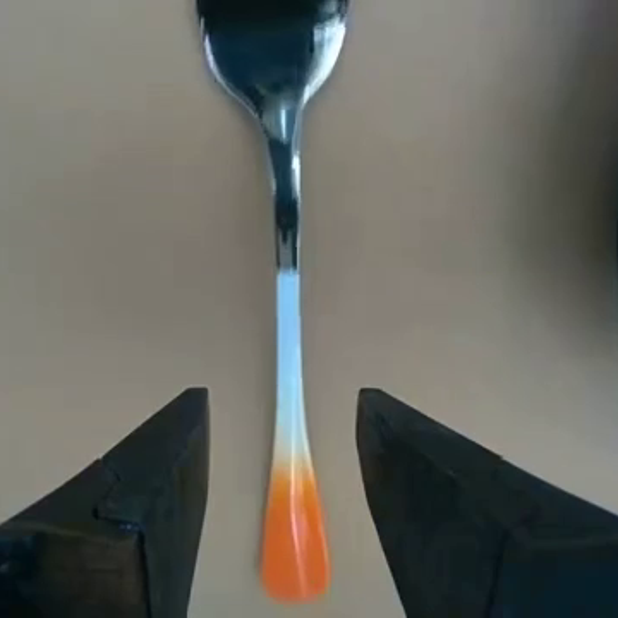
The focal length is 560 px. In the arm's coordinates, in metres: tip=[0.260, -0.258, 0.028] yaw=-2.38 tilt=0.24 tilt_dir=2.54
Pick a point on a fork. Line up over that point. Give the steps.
Fork: at (284, 284)
Spot straight below the gripper: (264, 298)
Offset right in the picture ~ 0.005 m
Offset up in the picture ~ 0.004 m
Picture right, in the arm's axes = (cos(yaw), sin(yaw)) = (cos(-2.38), sin(-2.38)) = (-0.724, -0.690)
Picture up, in the arm's axes = (-sin(yaw), cos(yaw)) = (0.690, -0.724)
Move = offset right * picture right + offset up * picture up = 0.005 * (-0.724, -0.690) + 0.004 * (0.690, -0.724) = (-0.001, -0.006) m
Goal = tip + move = (0.260, -0.258) + (-0.001, -0.006) = (0.259, -0.264) m
Length of the move = sqrt((-0.001)**2 + (-0.006)**2) = 0.006 m
Lined up before moving (within 0.02 m)? 0.006 < 0.02, so yes
